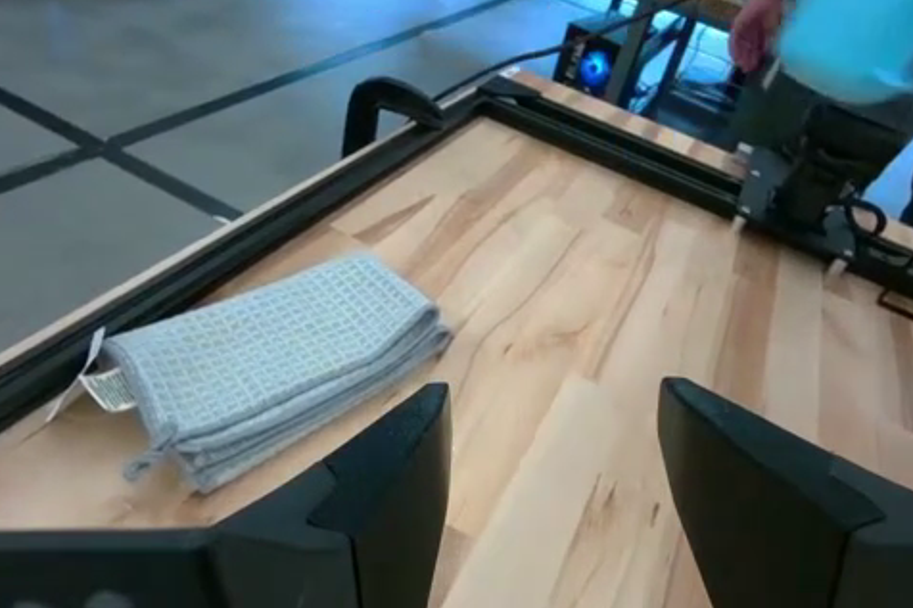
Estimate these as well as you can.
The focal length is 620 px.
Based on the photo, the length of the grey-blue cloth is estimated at 16.9 cm.
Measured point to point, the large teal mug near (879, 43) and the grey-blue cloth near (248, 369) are 45.0 cm apart.
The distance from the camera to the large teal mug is 41.1 cm.
